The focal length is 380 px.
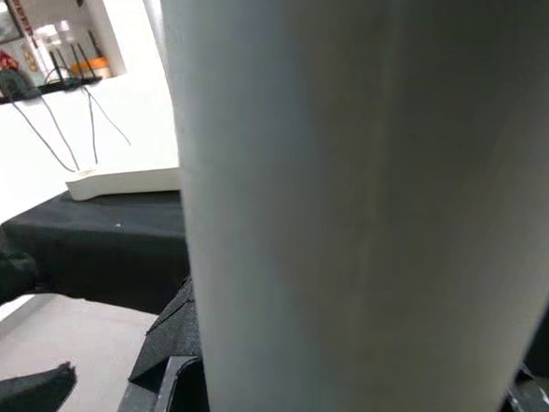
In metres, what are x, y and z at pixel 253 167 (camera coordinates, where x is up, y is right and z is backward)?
(0.004, -0.002, -0.042)

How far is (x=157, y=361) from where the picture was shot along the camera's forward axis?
0.067 metres

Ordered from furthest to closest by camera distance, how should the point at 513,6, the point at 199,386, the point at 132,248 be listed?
the point at 132,248 > the point at 199,386 > the point at 513,6

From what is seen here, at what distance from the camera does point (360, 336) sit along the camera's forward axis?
0.149ft

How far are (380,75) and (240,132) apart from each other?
1.6 centimetres

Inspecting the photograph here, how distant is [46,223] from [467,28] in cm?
60.5

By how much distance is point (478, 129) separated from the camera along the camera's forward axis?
0.127ft

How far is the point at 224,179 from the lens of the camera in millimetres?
43

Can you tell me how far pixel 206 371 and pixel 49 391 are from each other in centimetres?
13.0

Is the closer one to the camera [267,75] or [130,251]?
[267,75]

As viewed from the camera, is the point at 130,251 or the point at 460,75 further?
the point at 130,251

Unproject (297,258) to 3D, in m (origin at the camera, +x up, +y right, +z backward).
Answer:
(-0.006, 0.003, -0.043)

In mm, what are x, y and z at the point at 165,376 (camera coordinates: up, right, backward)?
(-28, -18, -63)

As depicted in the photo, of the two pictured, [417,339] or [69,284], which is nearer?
[417,339]

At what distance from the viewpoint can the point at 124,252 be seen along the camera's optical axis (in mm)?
455

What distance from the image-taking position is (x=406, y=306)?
43 millimetres

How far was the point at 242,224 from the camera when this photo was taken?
0.145 feet

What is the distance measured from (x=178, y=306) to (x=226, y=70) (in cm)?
5.6

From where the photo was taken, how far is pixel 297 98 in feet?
0.132

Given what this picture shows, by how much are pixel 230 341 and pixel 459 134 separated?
1.50 inches

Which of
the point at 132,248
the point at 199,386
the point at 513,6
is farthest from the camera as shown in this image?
the point at 132,248

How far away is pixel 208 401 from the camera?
2.44 inches

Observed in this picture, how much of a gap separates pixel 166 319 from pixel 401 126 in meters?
0.062
